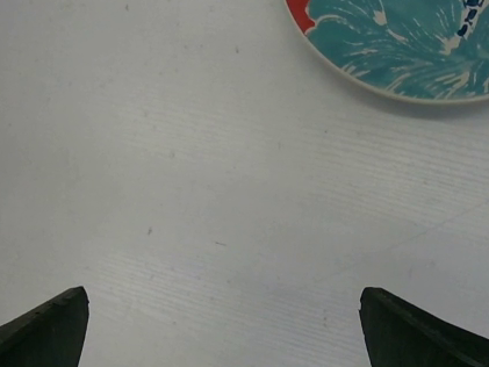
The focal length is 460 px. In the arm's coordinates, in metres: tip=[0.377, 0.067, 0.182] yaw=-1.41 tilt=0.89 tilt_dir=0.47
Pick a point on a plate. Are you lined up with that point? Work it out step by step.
Plate: pixel (429, 24)
Where the gripper would land if lowered vertically: (317, 259)
Gap right in the picture ≈ 0.074 m
Gap up in the picture ≈ 0.146 m
Picture right, in the arm's axes = (cos(yaw), sin(yaw)) = (cos(-1.41), sin(-1.41)) = (0.160, -0.987)
Picture up, in the arm's axes = (-sin(yaw), cos(yaw)) = (0.987, 0.160)
Move = gap right * picture right + gap up * picture up = 0.074 * (0.160, -0.987) + 0.146 * (0.987, 0.160) = (0.156, -0.050) m
Target = tip + move = (0.377, 0.067) + (0.156, -0.050) = (0.533, 0.017) m
Length of the move = sqrt(0.156^2 + (-0.050)^2) = 0.164 m
Lined up (within 0.02 m)? 0.164 >= 0.02, so no
